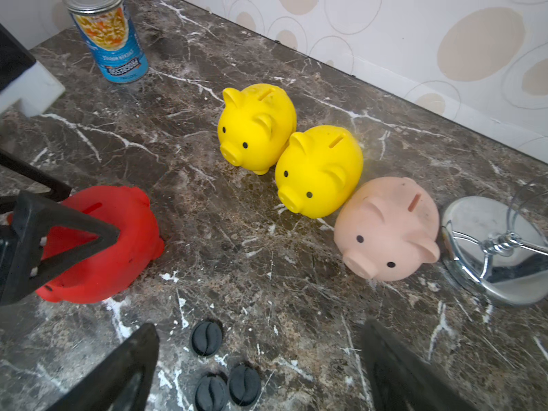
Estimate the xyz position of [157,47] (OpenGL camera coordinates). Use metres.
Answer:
(-0.246, 0.308, -0.463)

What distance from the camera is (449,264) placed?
33.0cm

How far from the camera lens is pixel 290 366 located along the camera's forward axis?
0.259 m

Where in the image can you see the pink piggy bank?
[388,227]

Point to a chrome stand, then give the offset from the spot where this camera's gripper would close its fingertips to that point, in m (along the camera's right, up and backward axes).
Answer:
(496,249), offset (0.302, -0.004, -0.233)

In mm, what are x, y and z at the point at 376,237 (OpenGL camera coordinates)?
(103, -30, -240)

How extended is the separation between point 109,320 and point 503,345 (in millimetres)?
471

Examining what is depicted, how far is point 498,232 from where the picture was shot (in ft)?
1.118

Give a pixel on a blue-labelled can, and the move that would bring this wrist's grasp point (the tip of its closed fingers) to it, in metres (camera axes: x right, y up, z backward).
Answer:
(113, 39), offset (-0.253, 0.299, -0.255)

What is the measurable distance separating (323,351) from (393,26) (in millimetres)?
519

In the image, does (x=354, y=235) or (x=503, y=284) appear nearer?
(x=354, y=235)

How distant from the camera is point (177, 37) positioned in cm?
48.5

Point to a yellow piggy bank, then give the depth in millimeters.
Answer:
(257, 128), 280 millimeters

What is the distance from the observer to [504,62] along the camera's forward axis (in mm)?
405

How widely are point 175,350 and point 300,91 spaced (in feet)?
1.449

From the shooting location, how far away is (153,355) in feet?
0.296

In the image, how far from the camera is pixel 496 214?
0.355 meters

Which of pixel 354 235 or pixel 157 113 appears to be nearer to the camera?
pixel 354 235

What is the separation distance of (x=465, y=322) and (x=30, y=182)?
0.615 metres

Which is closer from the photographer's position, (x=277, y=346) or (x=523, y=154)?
(x=277, y=346)

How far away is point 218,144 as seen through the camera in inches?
14.81
